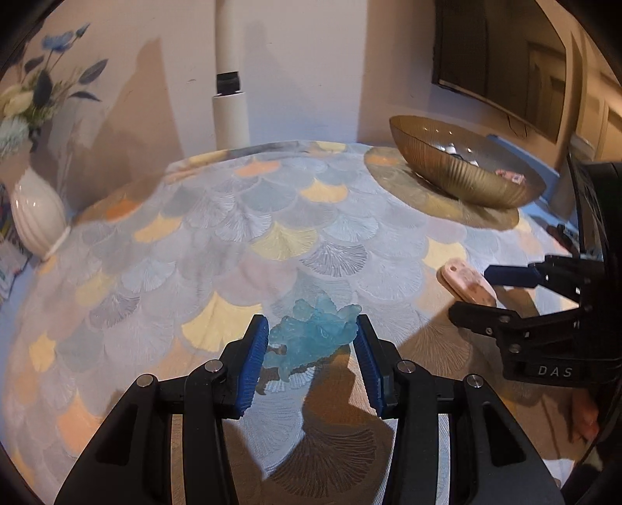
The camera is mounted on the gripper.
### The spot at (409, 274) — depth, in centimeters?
Around 17.4 centimeters

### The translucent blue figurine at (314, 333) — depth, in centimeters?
Around 10.6 centimeters

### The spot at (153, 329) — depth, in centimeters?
Around 13.4 centimeters

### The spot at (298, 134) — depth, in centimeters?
Around 38.1 centimeters

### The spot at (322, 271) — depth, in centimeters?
Around 17.5 centimeters

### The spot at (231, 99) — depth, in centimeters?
Around 23.4 centimeters

